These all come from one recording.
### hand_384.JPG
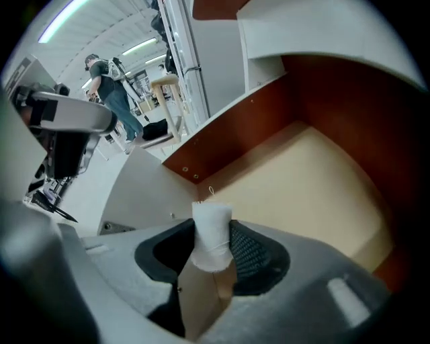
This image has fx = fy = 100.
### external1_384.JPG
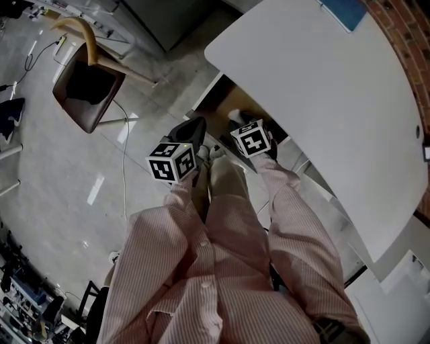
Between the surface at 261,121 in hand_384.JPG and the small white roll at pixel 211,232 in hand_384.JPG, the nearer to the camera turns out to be the small white roll at pixel 211,232 in hand_384.JPG.
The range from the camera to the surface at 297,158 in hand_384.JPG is 0.14 metres.
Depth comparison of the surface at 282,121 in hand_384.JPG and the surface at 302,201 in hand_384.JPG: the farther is the surface at 282,121 in hand_384.JPG.
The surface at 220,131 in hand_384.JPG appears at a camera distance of 0.16 metres.
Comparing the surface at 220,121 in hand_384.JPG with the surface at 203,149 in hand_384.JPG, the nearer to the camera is the surface at 220,121 in hand_384.JPG.
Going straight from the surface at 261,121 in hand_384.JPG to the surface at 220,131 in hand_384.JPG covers 0.08 metres.
